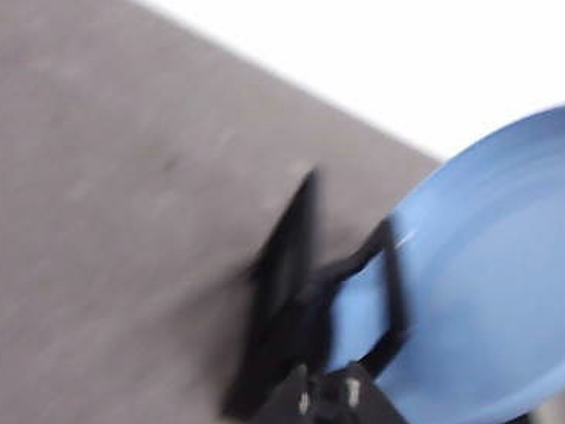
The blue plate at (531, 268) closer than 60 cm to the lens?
Yes
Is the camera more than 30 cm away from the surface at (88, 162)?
Yes
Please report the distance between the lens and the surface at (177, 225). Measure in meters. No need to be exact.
About 0.42 m.
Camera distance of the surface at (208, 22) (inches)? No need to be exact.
Approximately 28 in.
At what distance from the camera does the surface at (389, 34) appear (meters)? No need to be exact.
Its depth is about 0.71 m.
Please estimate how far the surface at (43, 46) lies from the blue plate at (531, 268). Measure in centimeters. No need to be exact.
That's roughly 39 cm.
